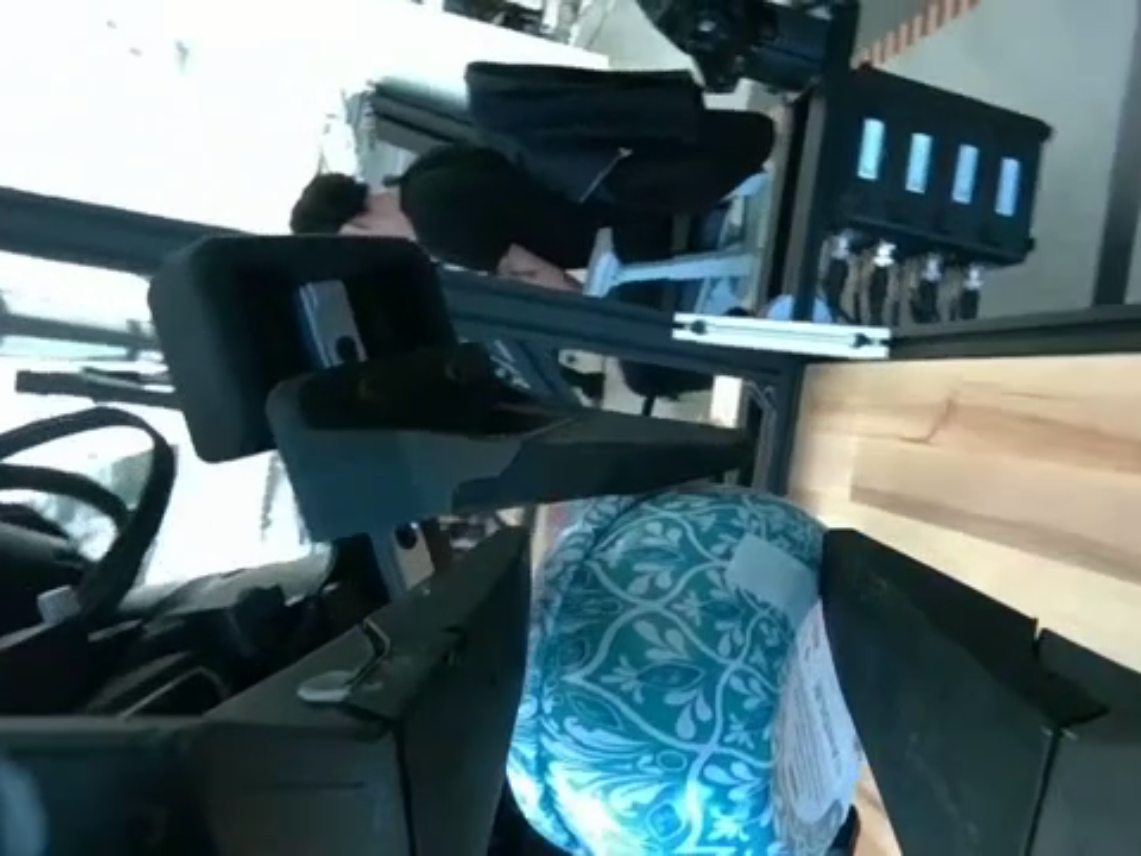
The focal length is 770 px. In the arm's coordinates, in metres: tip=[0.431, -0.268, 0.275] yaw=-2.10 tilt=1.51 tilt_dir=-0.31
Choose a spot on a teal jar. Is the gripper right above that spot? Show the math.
Teal jar: at (669, 666)
Going straight down, the gripper lands at: (697, 569)
Error right in the image ~ -0.002 m
Error up in the image ~ -0.016 m
Image right, in the arm's axes = (cos(yaw), sin(yaw)) = (cos(-2.10), sin(-2.10)) = (-0.505, -0.863)
Image up, in the arm's axes = (-sin(yaw), cos(yaw)) = (0.863, -0.505)
Move = error right * image right + error up * image up = -0.002 * (-0.505, -0.863) + (-0.016) * (0.863, -0.505) = (-0.013, 0.010) m
Target = tip + move = (0.431, -0.268) + (-0.013, 0.010) = (0.418, -0.258) m
Length of the move = sqrt((-0.013)**2 + 0.010**2) = 0.016 m
Lined up (within 0.02 m)? 0.016 < 0.02, so yes
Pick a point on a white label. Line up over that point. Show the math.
White label: at (795, 605)
Going straight down, the gripper lands at: (697, 569)
Error right in the image ~ 0.005 m
Error up in the image ~ -0.008 m
Image right, in the arm's axes = (cos(yaw), sin(yaw)) = (cos(-2.10), sin(-2.10)) = (-0.505, -0.863)
Image up, in the arm's axes = (-sin(yaw), cos(yaw)) = (0.863, -0.505)
Move = error right * image right + error up * image up = 0.005 * (-0.505, -0.863) + (-0.008) * (0.863, -0.505) = (-0.009, 0.000) m
Target = tip + move = (0.431, -0.268) + (-0.009, 0.000) = (0.422, -0.268) m
Length of the move = sqrt((-0.009)**2 + 0.000**2) = 0.009 m
Lined up before the move (within 0.02 m)? 0.009 < 0.02, so yes
